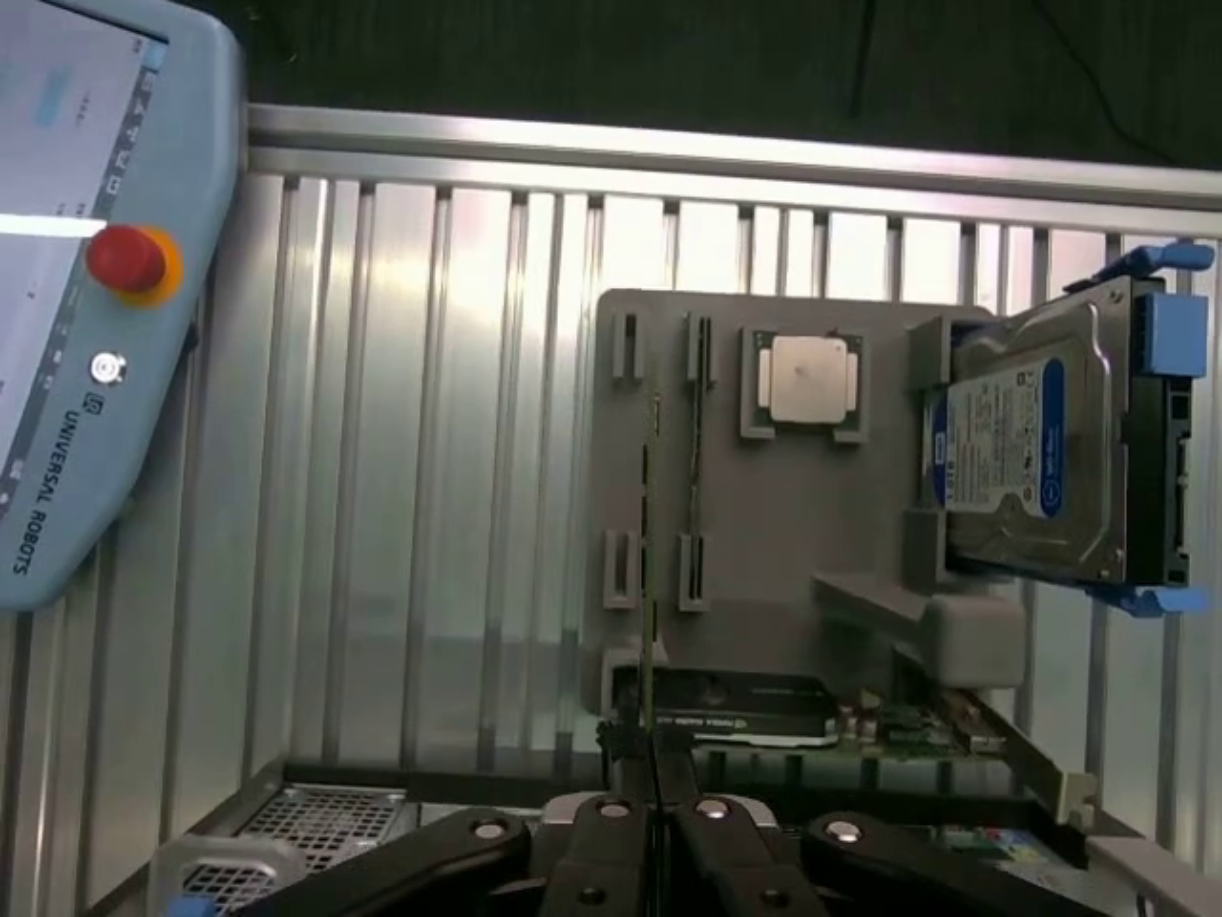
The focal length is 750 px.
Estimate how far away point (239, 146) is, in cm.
35.8
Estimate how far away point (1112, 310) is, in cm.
24.9
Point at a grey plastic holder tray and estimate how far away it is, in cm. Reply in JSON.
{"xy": [821, 539], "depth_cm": 38.4}
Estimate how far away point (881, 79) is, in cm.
127.5
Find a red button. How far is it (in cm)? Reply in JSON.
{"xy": [125, 258], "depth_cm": 32.7}
